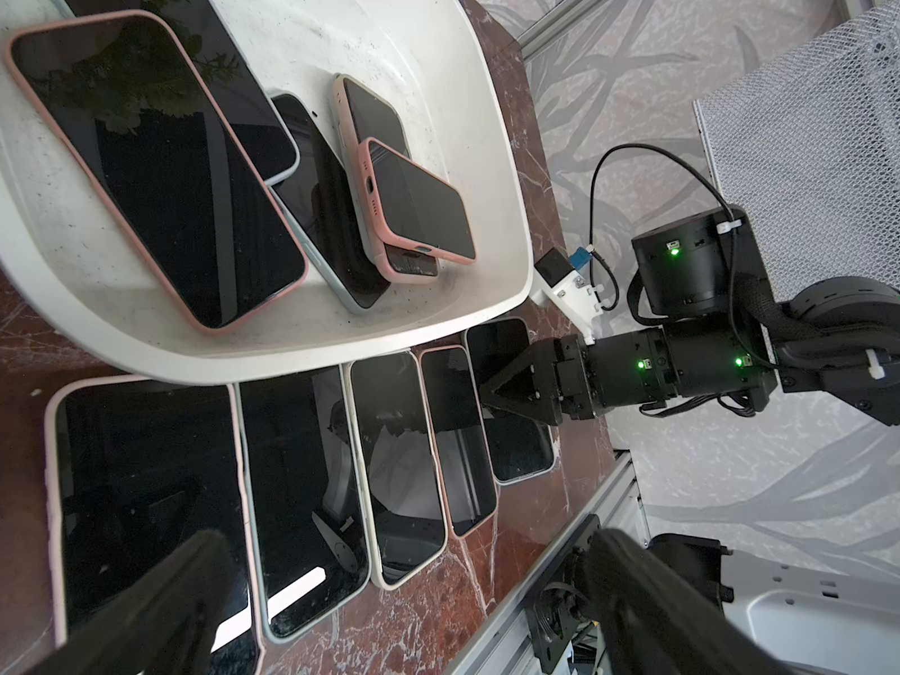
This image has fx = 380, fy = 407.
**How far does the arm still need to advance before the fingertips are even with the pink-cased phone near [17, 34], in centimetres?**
13.9

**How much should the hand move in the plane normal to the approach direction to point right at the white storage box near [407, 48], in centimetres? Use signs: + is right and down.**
[0.1, -15.5]

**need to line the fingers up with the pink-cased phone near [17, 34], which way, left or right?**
left

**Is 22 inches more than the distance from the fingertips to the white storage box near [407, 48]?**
Yes

